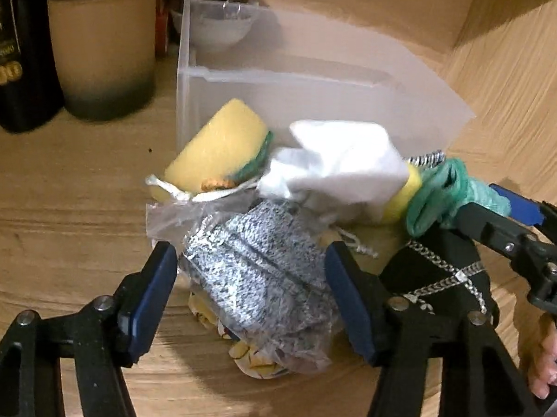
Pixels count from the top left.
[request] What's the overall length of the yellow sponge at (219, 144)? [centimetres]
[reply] About 5.0 cm.
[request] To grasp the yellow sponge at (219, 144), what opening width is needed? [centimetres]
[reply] Something like 3.3 cm.
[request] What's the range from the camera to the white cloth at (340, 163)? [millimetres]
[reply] Maybe 128 mm.
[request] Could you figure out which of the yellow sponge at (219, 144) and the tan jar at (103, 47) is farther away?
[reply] My answer is the tan jar.
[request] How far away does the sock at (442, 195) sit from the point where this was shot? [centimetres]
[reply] It's about 14.9 cm away.
